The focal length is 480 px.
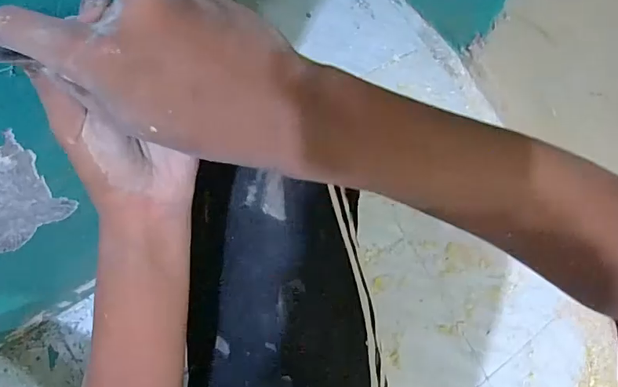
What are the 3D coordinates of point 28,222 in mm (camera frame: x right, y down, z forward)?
(-253, 19, 386)

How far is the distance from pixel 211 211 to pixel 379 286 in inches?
18.87

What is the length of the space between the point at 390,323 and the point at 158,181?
63.3 centimetres

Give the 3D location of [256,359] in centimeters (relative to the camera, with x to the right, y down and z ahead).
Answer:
(-4.2, 13.5, 37.8)

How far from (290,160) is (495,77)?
0.84 metres

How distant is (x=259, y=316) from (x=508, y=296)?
645mm

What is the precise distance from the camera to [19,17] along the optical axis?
0.519ft

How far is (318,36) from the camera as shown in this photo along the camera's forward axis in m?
0.95

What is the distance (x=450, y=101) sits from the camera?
0.96 metres

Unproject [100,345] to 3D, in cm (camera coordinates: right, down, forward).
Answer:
(-12.6, 9.0, 26.2)

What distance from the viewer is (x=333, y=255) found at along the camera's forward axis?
40.5 centimetres

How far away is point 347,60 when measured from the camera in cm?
93.6

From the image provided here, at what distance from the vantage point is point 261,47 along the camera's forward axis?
203 mm

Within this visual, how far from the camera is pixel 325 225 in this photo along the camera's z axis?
411 millimetres

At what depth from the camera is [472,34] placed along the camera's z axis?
914mm

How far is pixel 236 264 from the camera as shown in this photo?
0.39 meters
